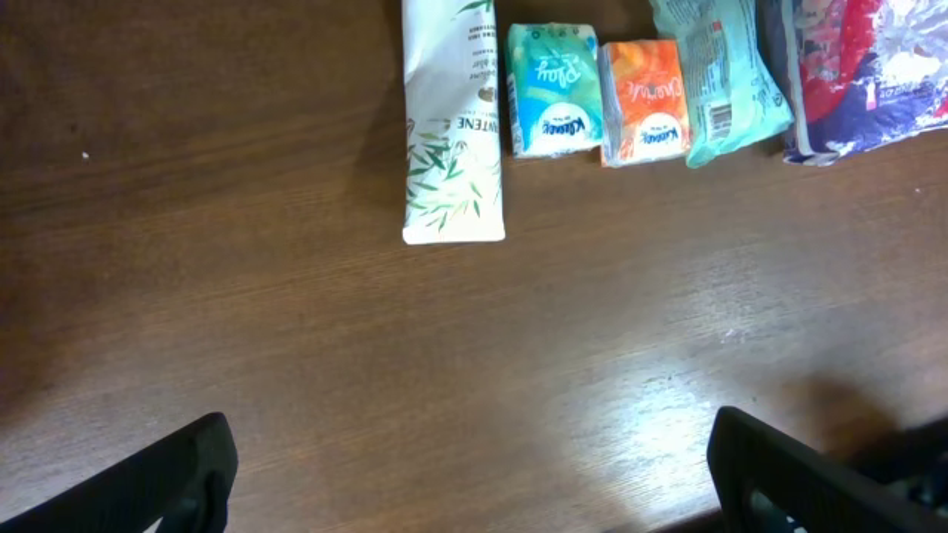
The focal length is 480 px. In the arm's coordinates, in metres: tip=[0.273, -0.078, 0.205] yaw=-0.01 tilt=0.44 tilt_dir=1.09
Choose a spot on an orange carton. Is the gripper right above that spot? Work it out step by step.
Orange carton: pixel (646, 135)
Where the gripper would land: (404, 297)
Offset right in the image ~ 0.148 m
Offset up in the image ~ 0.102 m
Image right, in the arm's axes = (cos(yaw), sin(yaw)) = (cos(-0.01), sin(-0.01)) = (1.000, -0.010)
Image up, in the arm's axes = (-sin(yaw), cos(yaw)) = (0.010, 1.000)
Move = offset right * image right + offset up * image up = 0.148 * (1.000, -0.010) + 0.102 * (0.010, 1.000) = (0.149, 0.101) m
New position = tip + move = (0.273, -0.078) + (0.149, 0.101) = (0.422, 0.023) m
Length of the move = sqrt(0.149**2 + 0.101**2) = 0.180 m
Lined up (within 0.02 m)? 0.180 >= 0.02, so no
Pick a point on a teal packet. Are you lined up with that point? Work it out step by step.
Teal packet: pixel (554, 94)
Where the gripper would land: (404, 297)
Offset right in the image ~ 0.087 m
Offset up in the image ~ 0.124 m
Image right, in the arm's axes = (cos(yaw), sin(yaw)) = (cos(-0.01), sin(-0.01)) = (1.000, -0.010)
Image up, in the arm's axes = (-sin(yaw), cos(yaw)) = (0.010, 1.000)
Move = offset right * image right + offset up * image up = 0.087 * (1.000, -0.010) + 0.124 * (0.010, 1.000) = (0.088, 0.123) m
New position = tip + move = (0.273, -0.078) + (0.088, 0.123) = (0.361, 0.045) m
Length of the move = sqrt(0.088**2 + 0.123**2) = 0.151 m
Lined up (within 0.02 m)? 0.151 >= 0.02, so no
